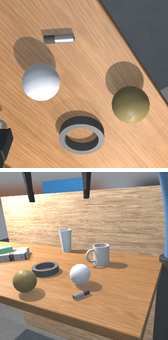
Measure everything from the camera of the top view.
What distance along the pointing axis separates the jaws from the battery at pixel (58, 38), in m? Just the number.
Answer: 0.252
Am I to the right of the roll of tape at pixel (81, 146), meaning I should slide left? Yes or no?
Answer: Yes.
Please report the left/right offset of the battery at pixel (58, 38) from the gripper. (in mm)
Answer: 54 left
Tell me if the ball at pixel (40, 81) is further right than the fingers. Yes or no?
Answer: No.
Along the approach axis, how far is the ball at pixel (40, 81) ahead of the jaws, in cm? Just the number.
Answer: 20.6
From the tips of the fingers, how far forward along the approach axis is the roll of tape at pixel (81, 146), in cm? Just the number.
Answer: 25.5
